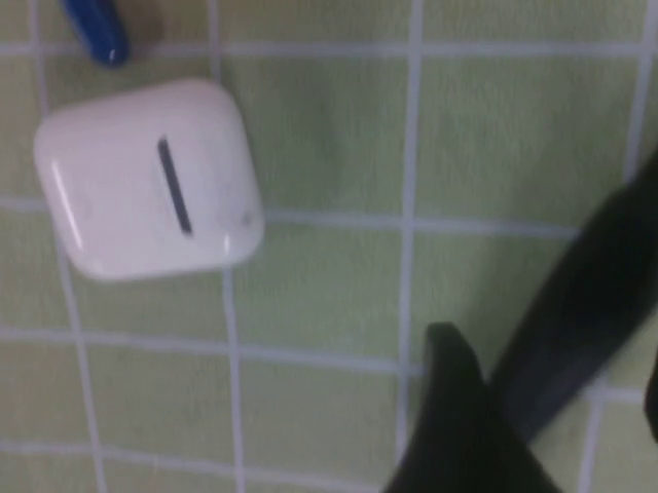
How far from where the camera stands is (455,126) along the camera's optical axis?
143 millimetres

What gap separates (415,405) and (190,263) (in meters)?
0.072

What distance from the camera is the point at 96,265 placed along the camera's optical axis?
15.3 centimetres

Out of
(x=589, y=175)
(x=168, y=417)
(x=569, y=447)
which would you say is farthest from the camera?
(x=168, y=417)

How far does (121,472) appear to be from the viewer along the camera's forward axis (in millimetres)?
196

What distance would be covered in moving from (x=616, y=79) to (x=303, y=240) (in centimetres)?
8.0

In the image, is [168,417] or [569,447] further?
[168,417]

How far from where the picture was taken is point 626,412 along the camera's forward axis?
15.7 centimetres

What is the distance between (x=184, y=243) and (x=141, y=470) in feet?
0.293

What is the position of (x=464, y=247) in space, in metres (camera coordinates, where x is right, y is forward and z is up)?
(0.035, 0.152, 0.002)

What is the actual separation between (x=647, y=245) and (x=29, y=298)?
0.164 meters

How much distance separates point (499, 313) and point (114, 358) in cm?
11.0

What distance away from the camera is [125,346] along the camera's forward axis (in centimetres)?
18.1

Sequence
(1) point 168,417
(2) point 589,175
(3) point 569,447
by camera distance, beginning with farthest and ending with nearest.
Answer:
(1) point 168,417, (3) point 569,447, (2) point 589,175

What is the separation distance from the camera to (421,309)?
0.521 ft

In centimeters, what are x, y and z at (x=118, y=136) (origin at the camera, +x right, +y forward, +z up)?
(-4.5, 13.9, 2.6)

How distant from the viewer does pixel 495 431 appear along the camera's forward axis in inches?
3.09

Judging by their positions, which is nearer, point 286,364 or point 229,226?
point 229,226

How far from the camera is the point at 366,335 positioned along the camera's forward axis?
0.164m

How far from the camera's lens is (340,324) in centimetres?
16.5

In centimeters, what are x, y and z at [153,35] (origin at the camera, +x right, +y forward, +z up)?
(-4.0, 15.1, 5.3)

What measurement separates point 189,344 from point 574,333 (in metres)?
0.102
